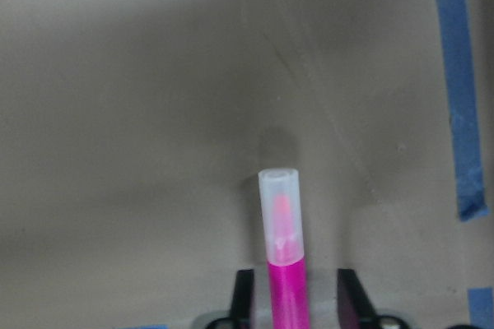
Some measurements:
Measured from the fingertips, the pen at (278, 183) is 0.05 meters away.
